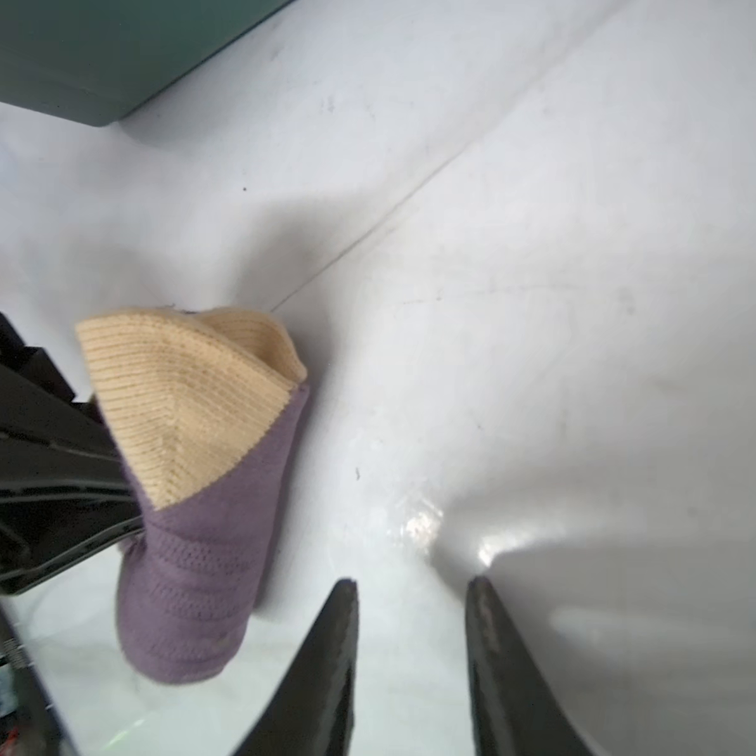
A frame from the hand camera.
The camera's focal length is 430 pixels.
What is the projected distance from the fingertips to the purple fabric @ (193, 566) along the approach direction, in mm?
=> roughly 16 millimeters
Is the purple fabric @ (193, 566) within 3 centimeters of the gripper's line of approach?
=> no
